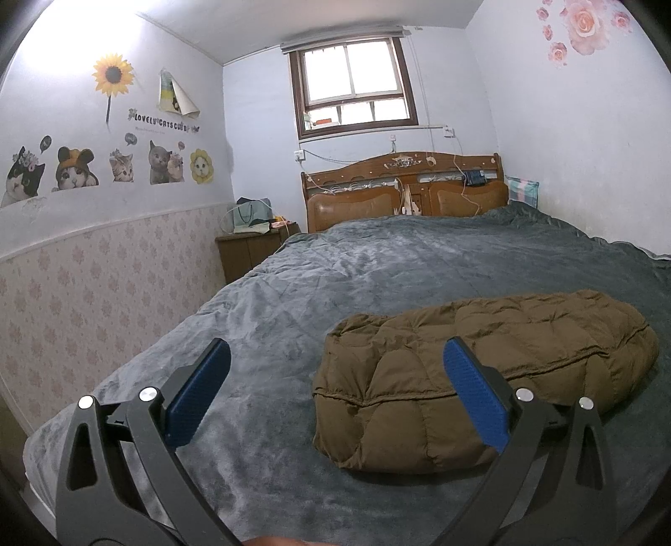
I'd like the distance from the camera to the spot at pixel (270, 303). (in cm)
71.6
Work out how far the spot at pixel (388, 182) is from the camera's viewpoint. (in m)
2.062
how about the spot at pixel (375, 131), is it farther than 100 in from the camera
No
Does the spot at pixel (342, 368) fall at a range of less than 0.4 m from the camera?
Yes
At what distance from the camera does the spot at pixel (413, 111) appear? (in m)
1.917
